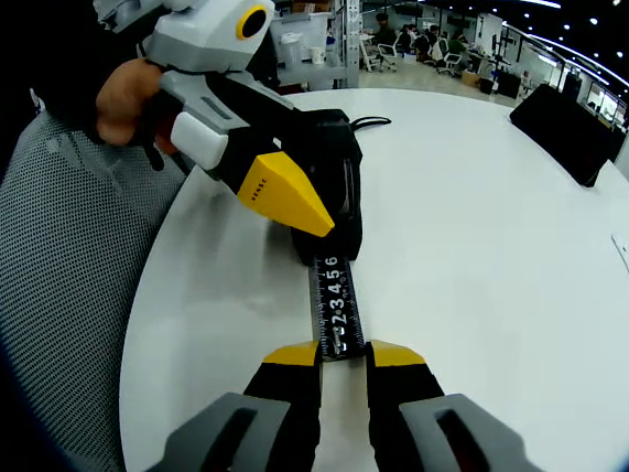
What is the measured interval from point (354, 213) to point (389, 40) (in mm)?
4589

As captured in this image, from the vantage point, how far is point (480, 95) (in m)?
2.508

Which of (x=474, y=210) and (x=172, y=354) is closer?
(x=172, y=354)

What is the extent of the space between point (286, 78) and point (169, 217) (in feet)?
2.676

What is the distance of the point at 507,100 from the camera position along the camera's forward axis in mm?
2485

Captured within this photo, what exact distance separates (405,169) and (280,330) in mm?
192

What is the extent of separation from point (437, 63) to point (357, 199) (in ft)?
17.153

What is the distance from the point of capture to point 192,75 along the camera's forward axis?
4.28 inches

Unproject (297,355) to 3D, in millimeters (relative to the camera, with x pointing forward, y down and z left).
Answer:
(88, 49, 8)

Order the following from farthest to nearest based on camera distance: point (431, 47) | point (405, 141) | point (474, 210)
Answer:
point (431, 47) > point (405, 141) > point (474, 210)

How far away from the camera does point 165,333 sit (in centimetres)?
13.6

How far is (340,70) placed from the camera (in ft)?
2.424

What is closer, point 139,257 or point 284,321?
point 284,321

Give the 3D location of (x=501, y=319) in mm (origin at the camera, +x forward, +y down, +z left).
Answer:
(114, 59, -126)

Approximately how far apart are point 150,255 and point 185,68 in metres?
0.166

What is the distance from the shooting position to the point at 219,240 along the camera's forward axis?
0.186 m

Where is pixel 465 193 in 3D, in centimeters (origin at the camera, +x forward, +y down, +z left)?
(19.2, -4.2, -14.7)

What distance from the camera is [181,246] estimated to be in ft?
0.614

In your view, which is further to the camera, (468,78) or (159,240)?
(468,78)

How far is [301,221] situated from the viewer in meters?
0.115

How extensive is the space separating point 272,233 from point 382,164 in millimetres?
134

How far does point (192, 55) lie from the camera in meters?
0.095

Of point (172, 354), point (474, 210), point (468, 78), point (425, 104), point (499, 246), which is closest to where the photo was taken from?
point (172, 354)
